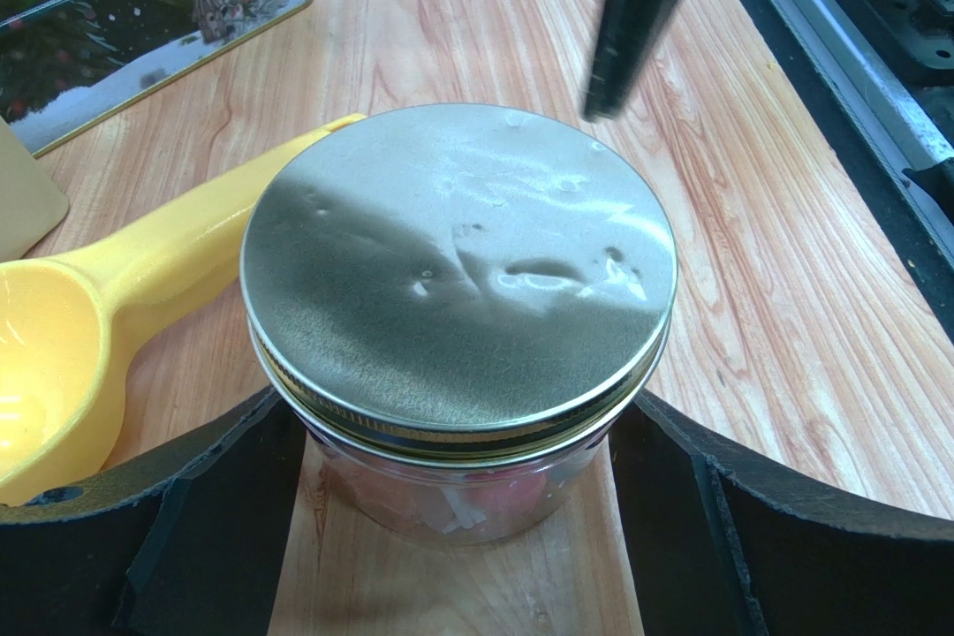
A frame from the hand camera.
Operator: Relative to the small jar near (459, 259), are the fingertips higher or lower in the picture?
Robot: Lower.
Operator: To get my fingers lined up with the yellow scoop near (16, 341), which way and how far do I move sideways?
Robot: Left 11.2 cm.
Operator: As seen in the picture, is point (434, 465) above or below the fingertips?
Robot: Below.
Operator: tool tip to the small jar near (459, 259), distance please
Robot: 5.6 cm.
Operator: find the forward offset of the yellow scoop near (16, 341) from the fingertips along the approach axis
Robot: 0.6 cm.
